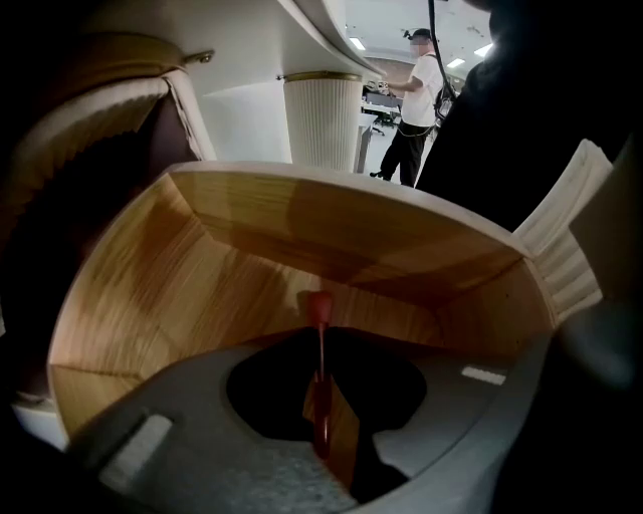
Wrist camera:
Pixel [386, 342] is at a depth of 3.1 inches.
